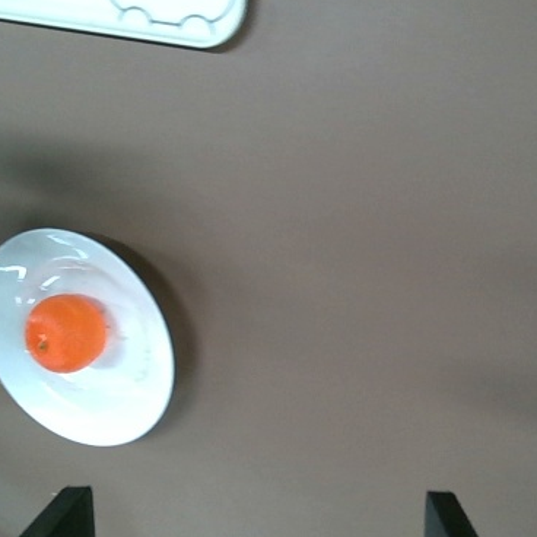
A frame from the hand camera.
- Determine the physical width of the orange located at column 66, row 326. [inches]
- about 3 inches
